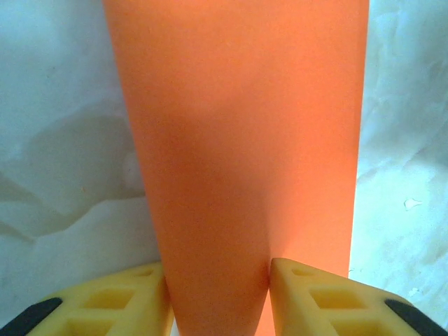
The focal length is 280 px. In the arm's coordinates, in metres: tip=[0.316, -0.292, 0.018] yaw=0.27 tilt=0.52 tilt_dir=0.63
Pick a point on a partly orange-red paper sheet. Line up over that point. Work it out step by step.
Partly orange-red paper sheet: pixel (243, 89)
Spot straight below the gripper: (221, 270)
Error right in the picture ≈ 0.004 m
Error up in the picture ≈ 0.059 m
Picture right, in the arm's axes = (cos(yaw), sin(yaw)) = (cos(0.27), sin(0.27)) = (0.964, 0.267)
Picture up, in the arm's axes = (-sin(yaw), cos(yaw)) = (-0.267, 0.964)
Move = error right * picture right + error up * picture up = 0.004 * (0.964, 0.267) + 0.059 * (-0.267, 0.964) = (-0.012, 0.058) m
Target = tip + move = (0.316, -0.292) + (-0.012, 0.058) = (0.304, -0.234) m
Length of the move = sqrt((-0.012)^2 + 0.058^2) = 0.059 m
Lined up before the move (within 0.02 m)? 0.059 >= 0.02, so no
